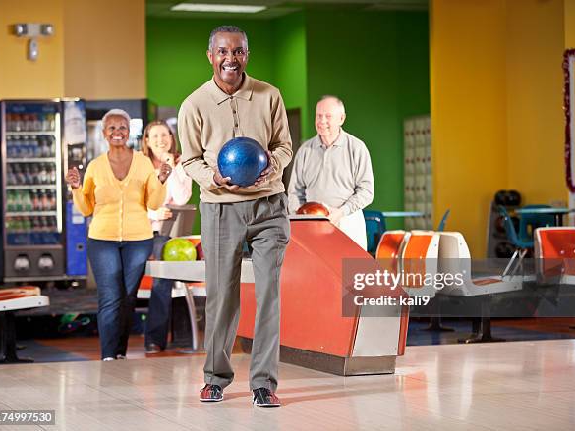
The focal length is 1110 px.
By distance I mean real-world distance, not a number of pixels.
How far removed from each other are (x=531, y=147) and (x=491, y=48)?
1.49 meters

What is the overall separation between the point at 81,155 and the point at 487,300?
5695mm

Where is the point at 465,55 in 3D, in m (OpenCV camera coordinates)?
(2.37, -2.13, 14.77)

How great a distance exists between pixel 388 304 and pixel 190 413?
4.24 feet

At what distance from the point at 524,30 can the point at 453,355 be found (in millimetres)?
9475

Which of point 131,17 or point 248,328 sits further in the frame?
point 131,17

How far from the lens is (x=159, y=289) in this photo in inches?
300

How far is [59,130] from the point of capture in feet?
39.8

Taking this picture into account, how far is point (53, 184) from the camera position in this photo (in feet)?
39.9

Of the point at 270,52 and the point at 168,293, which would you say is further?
the point at 270,52

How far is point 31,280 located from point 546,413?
885cm

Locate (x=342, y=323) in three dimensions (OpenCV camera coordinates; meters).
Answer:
(0.26, 0.51, 5.19)

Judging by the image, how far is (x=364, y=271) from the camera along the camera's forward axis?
5.22 m

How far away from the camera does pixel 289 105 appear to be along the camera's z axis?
17016mm

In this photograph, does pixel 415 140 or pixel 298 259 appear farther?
pixel 415 140

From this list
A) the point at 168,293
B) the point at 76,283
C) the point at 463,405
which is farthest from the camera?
the point at 76,283

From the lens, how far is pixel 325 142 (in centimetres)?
639

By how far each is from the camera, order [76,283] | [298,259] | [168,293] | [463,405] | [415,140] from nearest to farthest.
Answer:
1. [463,405]
2. [298,259]
3. [168,293]
4. [76,283]
5. [415,140]

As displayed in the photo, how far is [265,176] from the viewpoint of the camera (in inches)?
168

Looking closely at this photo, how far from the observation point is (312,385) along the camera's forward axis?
5.01 m

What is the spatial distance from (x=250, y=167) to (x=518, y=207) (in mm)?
10901

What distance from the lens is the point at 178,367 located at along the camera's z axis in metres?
5.63

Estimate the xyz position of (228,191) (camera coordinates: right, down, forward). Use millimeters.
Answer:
(-232, -93, 4359)
